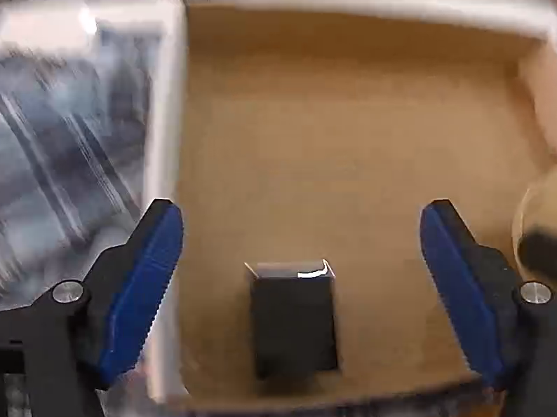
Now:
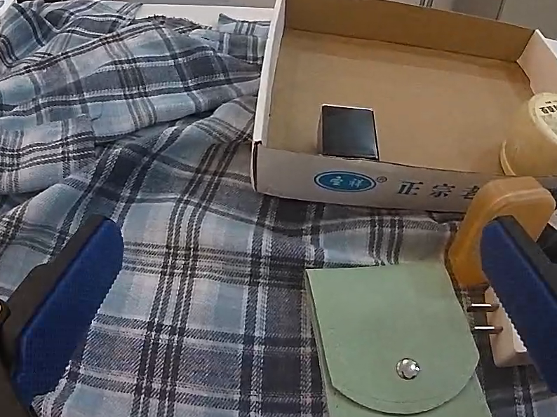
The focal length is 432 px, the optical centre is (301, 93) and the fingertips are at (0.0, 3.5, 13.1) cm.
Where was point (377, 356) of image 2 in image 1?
out of view
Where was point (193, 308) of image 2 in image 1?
out of view
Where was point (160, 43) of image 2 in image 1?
[4, 127]
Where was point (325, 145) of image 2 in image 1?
[260, 356]
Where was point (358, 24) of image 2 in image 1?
[293, 39]
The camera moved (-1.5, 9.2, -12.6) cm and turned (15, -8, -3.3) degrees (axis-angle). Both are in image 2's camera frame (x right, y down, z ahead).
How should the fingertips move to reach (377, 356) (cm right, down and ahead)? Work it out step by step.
Match in image 1: out of view, so can't triangulate
Estimated depth ≈ 15.1 cm
Right of the camera ≈ 3.1 cm
Down from the camera ≈ 10.8 cm
From the fingertips = (right, down, depth) - fingertips = (3.1, 10.8, 15.1) - (0.0, 3.5, 13.1) = (3.1, 7.3, 2.0) cm
Would the fingertips close on that exact spot? no
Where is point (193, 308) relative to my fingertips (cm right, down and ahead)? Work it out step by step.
Match in image 1: out of view, so can't triangulate
Estimated depth ≈ 17.4 cm
Right of the camera ≈ -4.9 cm
Down from the camera ≈ 9.7 cm
From the fingertips = (right, down, depth) - fingertips = (-4.9, 9.7, 17.4) - (0.0, 3.5, 13.1) = (-4.9, 6.2, 4.3) cm
Would the fingertips close on that exact spot? no
